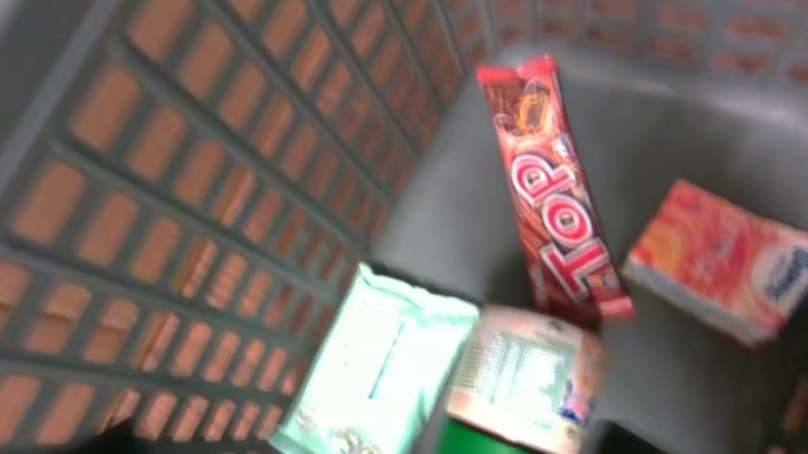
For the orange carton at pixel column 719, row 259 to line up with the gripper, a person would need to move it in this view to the left.
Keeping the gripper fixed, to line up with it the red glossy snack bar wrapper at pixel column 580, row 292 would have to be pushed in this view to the left.
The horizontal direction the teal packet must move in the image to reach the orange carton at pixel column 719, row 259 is right.
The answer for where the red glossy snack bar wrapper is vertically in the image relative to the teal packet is up.
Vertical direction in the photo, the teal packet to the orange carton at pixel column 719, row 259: up.
